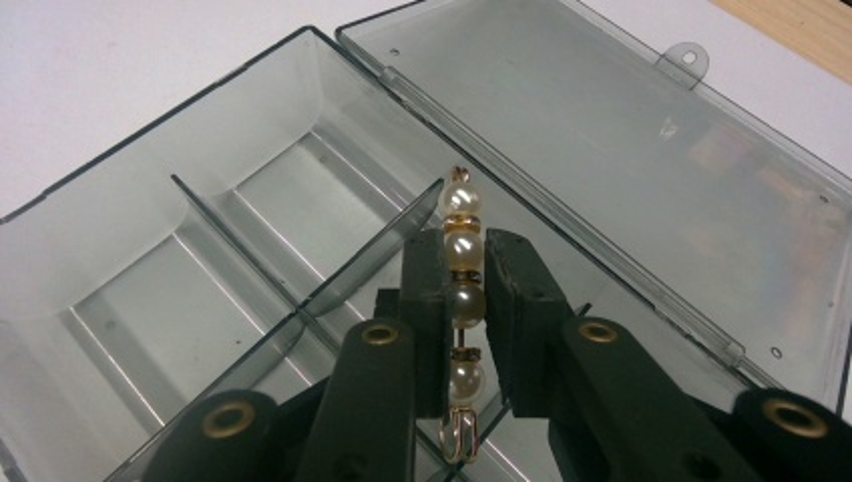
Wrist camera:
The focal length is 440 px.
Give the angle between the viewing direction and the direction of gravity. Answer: 24 degrees.
